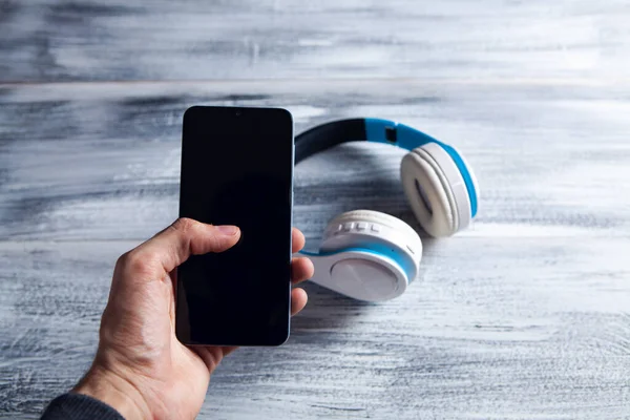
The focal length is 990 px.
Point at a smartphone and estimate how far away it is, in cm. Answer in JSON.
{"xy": [249, 203], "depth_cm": 69.3}
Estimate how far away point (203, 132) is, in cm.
69.5
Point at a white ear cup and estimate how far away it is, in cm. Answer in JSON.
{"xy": [368, 255], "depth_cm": 70.1}
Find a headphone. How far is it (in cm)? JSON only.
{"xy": [383, 236], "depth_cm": 69.9}
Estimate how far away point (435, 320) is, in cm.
76.0
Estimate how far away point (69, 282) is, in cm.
77.2
